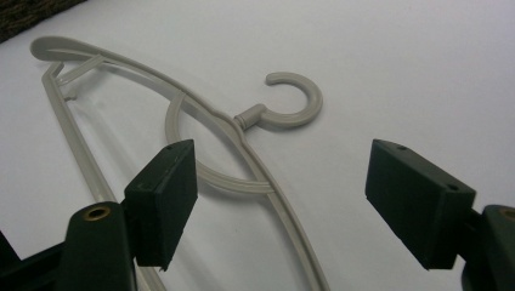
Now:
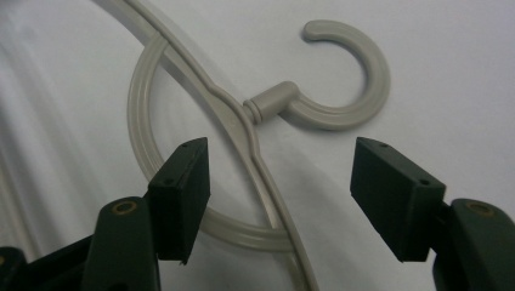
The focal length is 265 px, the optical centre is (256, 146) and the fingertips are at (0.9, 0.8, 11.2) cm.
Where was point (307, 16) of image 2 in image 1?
[267, 72]
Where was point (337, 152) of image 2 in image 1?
[298, 140]
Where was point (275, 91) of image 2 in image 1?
[252, 109]
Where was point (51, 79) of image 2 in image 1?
[114, 126]
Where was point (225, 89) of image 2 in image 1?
[221, 111]
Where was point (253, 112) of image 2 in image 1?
[240, 121]
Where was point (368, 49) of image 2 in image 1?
[307, 83]
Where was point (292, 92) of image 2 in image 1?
[262, 109]
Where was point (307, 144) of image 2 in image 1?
[278, 139]
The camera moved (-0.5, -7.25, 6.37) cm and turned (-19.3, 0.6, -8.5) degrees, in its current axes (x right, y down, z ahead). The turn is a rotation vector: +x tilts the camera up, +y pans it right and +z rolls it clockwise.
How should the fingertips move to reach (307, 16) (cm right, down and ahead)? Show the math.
Same point in image 1: (267, 72)
Lens distortion: small
Without the rotation = (267, 72) rotated by (19.3, -0.6, 8.5) degrees = (286, -36)
Disparity in y = -36 − 16 = -52 px
Pixels from centre = -36 − 146 = -182 px
Depth = (focal length × move down − pixels from centre × move ahead) ÷ disparity = (265 × (-7.25) − (-182) × 6.37) ÷ (-52) = (-1921.25 − (-1159.34)) ÷ (-52) = -761.91 ÷ (-52) = 14.7 cm
Right of the camera = (x − centre x) × depth ÷ focal length = (307 − 256) × 14.7 ÷ 265 = 2.8 cm
Down from the camera = (y − centre y) × depth ÷ focal length = (16 − 146) × 14.7 ÷ 265 = -7.2 cm
From the fingertips = (right, down, depth) − fingertips = (2.8, -7.2, 14.7) − (0.9, 0.8, 11.2) = (1.9, -8.0, 3.5) cm
Between the fingers? no
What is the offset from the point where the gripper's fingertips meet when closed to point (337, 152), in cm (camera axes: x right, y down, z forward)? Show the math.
Same point in image 1: (298, 140)
Lens distortion: small
Without the rotation = (298, 140) rotated by (19.3, -0.6, 8.5) degrees = (305, 54)
Disparity in y = 54 − 152 = -98 px
Pixels from centre = 54 − 146 = -92 px
Depth = (focal length × move down − pixels from centre × move ahead) ÷ disparity = (265 × (-7.25) − (-92) × 6.37) ÷ (-98) = (-1921.25 − (-586.04)) ÷ (-98) = -1335.21 ÷ (-98) = 13.6 cm
Right of the camera = (x − centre x) × depth ÷ focal length = (337 − 256) × 13.6 ÷ 265 = 4.2 cm
Down from the camera = (y − centre y) × depth ÷ focal length = (152 − 146) × 13.6 ÷ 265 = 0.3 cm
From the fingertips = (right, down, depth) − fingertips = (4.2, 0.3, 13.6) − (0.9, 0.8, 11.2) = (3.3, -0.5, 2.4) cm
Between the fingers? no
